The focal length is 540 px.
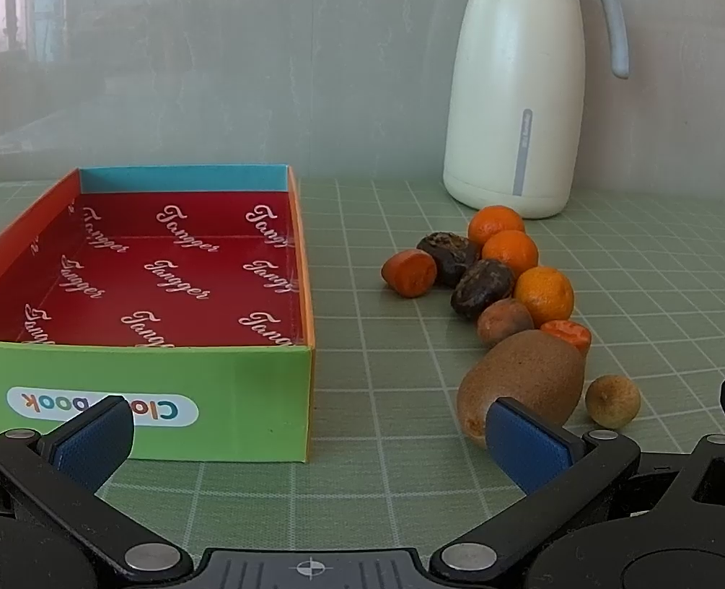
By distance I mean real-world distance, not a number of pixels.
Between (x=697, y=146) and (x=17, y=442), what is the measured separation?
0.75 metres

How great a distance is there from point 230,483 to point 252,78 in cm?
45.0

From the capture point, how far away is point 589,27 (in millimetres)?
519

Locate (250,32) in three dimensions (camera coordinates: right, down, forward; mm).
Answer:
(-112, -270, 503)

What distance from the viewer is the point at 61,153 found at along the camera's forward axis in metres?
0.54

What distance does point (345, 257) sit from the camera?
38.8cm

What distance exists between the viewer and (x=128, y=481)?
0.19 metres

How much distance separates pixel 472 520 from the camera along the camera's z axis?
19.2cm

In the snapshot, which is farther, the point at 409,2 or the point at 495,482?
the point at 409,2

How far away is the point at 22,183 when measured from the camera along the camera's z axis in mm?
497

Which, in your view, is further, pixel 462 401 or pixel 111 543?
pixel 462 401

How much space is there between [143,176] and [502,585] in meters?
0.38

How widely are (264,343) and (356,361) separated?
1.96 inches

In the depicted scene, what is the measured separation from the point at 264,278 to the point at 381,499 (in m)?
0.19

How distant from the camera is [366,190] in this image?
51.9cm

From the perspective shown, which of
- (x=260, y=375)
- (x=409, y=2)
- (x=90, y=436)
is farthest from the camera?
(x=409, y=2)

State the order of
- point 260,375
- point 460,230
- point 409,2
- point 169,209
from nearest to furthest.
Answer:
point 260,375 → point 169,209 → point 460,230 → point 409,2

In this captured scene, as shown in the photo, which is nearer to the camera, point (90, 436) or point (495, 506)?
point (90, 436)

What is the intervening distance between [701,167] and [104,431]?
0.74m

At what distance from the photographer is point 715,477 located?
80 millimetres

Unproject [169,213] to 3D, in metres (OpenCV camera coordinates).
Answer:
(-0.144, -0.060, 0.383)

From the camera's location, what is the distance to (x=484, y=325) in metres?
0.28

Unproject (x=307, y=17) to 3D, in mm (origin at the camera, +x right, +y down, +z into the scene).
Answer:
(-52, -284, 501)
